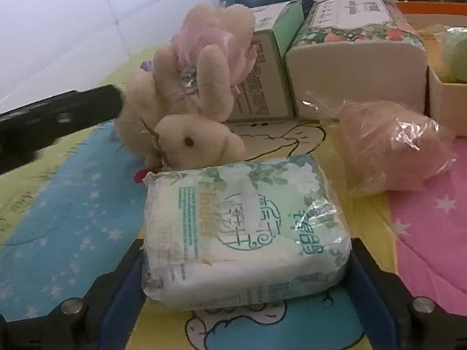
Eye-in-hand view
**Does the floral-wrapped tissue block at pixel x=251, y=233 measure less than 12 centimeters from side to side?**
yes

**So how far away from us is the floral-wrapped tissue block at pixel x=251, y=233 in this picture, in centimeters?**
about 10.6 centimeters

